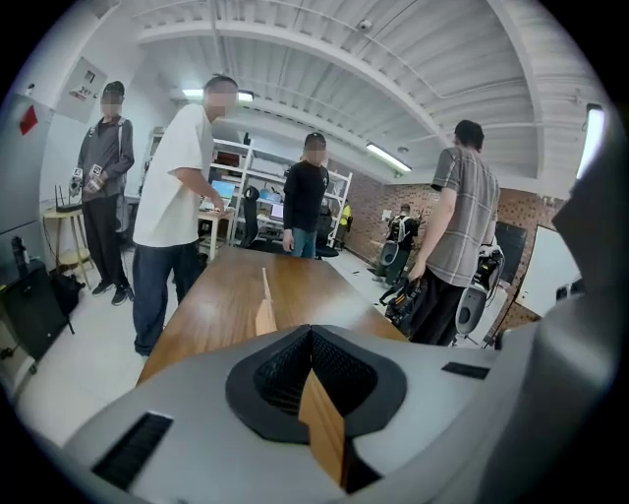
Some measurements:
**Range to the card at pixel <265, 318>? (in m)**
0.29 m.

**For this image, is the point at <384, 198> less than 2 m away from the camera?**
No.

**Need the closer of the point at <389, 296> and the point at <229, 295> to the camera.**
The point at <229, 295>.

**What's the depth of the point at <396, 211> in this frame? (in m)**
3.81 m.

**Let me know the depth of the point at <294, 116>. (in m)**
2.32 m.

